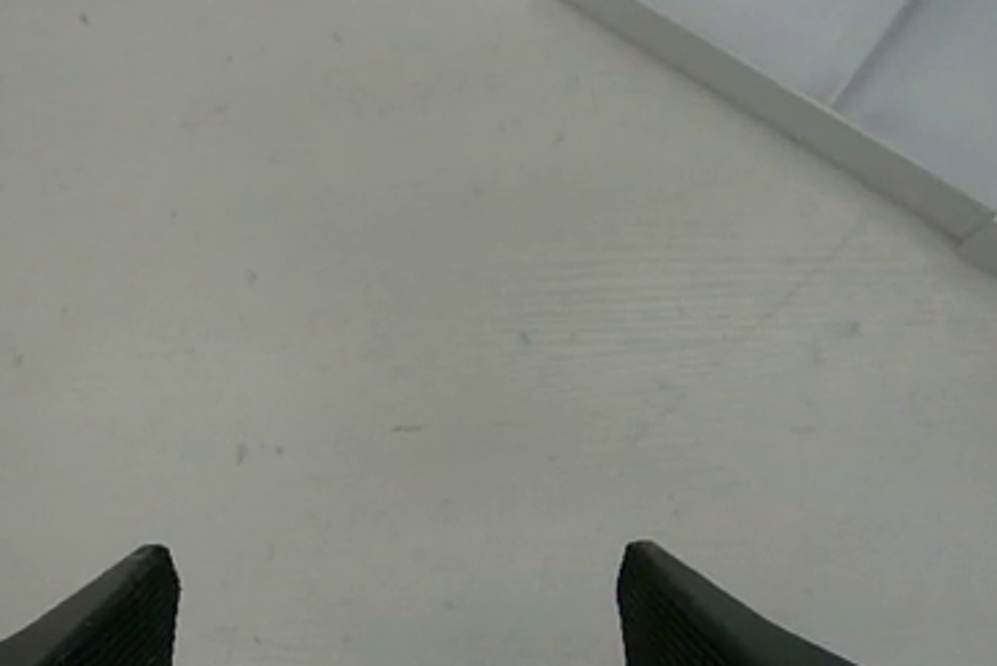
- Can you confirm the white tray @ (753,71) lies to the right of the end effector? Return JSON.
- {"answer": true}
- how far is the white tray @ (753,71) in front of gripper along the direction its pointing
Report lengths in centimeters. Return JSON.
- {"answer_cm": 20.1}
